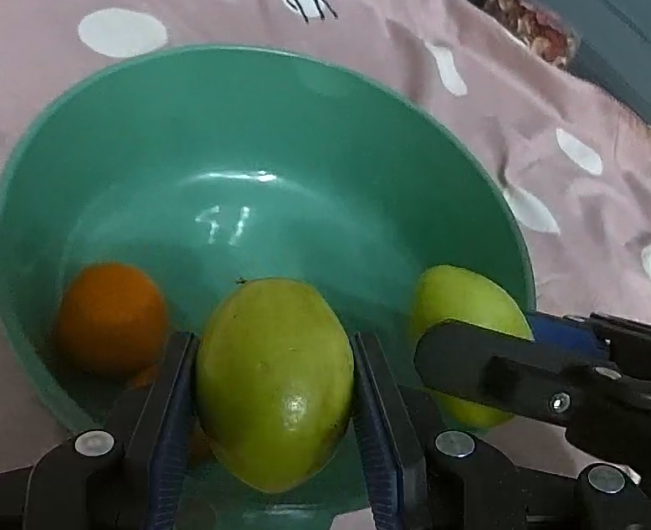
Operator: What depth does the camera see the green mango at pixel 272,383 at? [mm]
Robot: 96 mm
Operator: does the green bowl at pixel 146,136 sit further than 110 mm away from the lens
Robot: yes
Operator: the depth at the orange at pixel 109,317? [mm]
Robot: 175 mm
